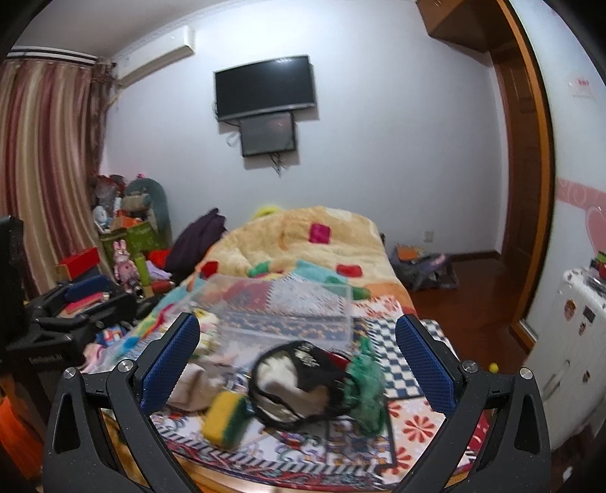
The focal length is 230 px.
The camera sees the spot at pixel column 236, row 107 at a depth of 144.6 centimetres.
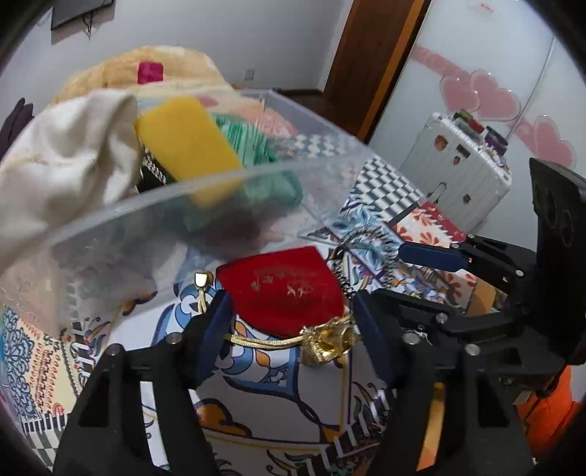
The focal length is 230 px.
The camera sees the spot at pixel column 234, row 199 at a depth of 10.5 centimetres.
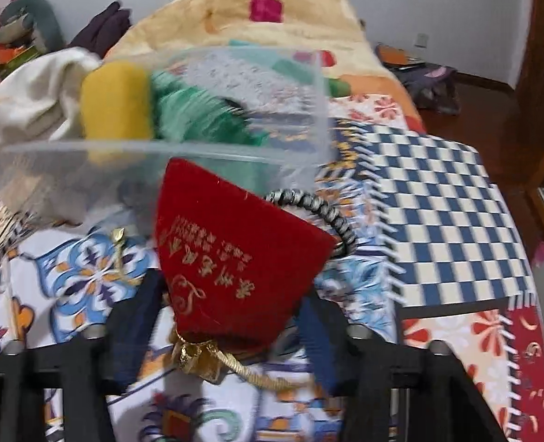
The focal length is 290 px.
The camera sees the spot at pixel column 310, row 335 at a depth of 9.0 centimetres.
